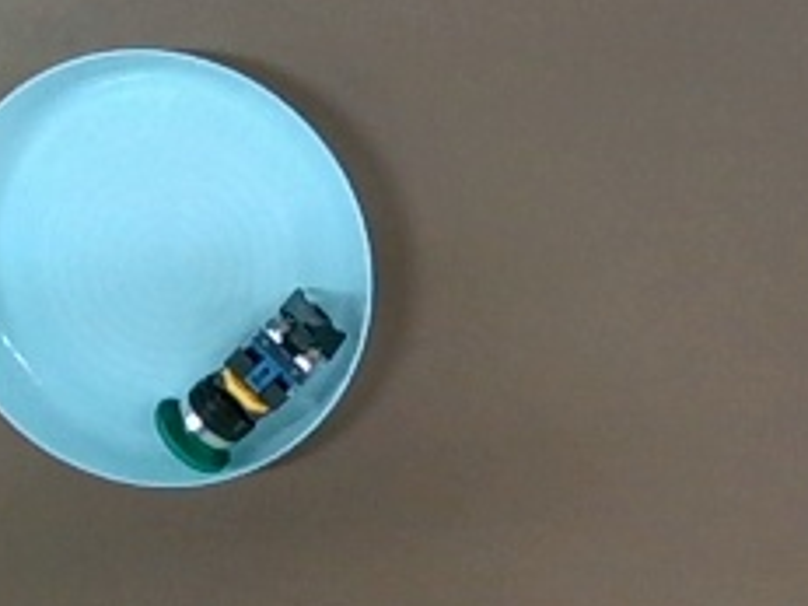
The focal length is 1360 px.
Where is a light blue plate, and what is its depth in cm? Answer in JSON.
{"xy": [134, 208], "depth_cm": 57.1}
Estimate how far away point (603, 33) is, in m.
0.547
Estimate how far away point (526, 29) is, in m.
0.549
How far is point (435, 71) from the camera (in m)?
0.555
